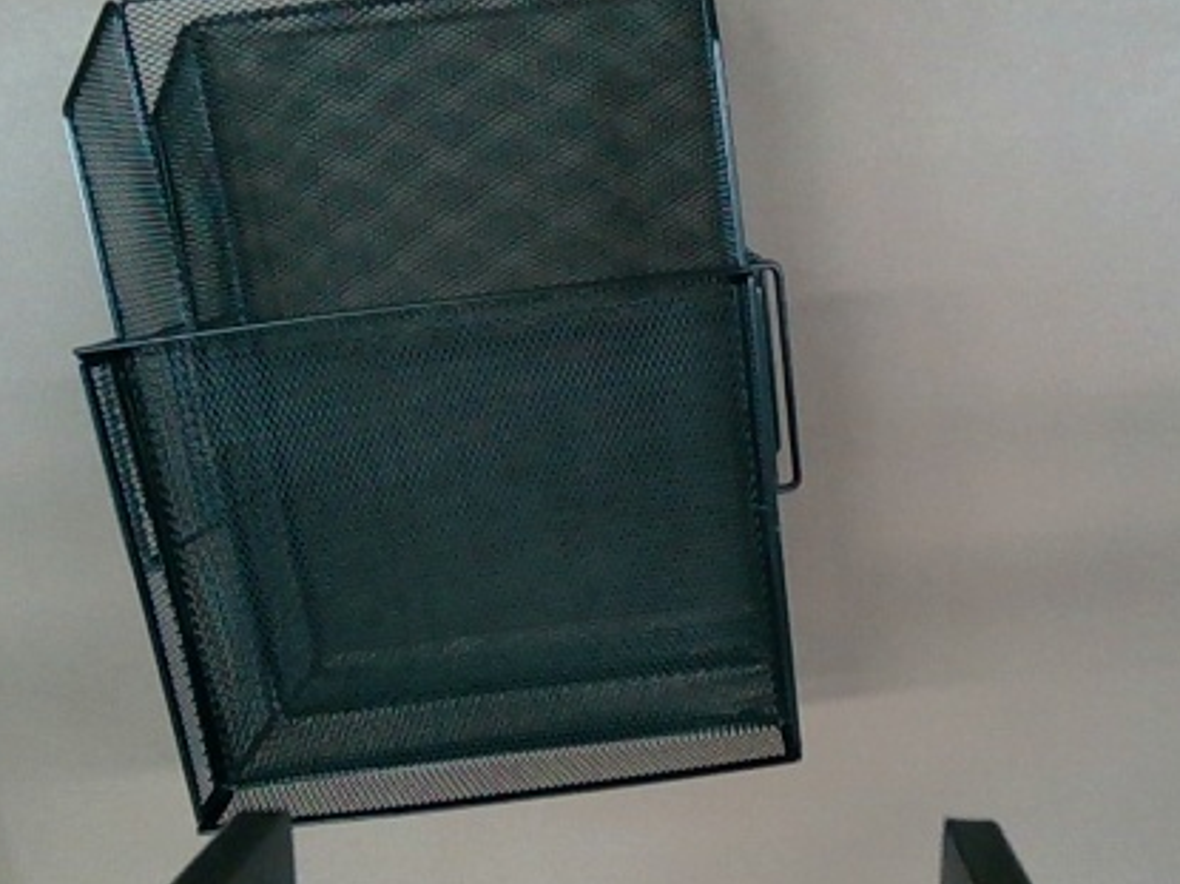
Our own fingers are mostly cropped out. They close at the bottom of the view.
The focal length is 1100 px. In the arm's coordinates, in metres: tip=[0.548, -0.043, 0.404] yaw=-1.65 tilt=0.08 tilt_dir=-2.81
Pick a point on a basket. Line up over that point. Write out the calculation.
Basket: at (444, 390)
Going straight down, the gripper lands at: (646, 415)
Offset right in the image ≈ -0.099 m
Offset up in the image ≈ 0.016 m
Image right, in the arm's axes = (cos(yaw), sin(yaw)) = (cos(-1.65), sin(-1.65)) = (-0.079, -0.997)
Image up, in the arm's axes = (-sin(yaw), cos(yaw)) = (0.997, -0.079)
Move = offset right · image right + offset up · image up = -0.099 · (-0.079, -0.997) + 0.016 · (0.997, -0.079) = (0.024, 0.097) m
Target = tip + move = (0.548, -0.043) + (0.024, 0.097) = (0.572, 0.054) m
Length of the move = √(0.024² + 0.097²) = 0.100 m
Lined up before moving (within 0.02 m)? 0.100 ≥ 0.02, so no
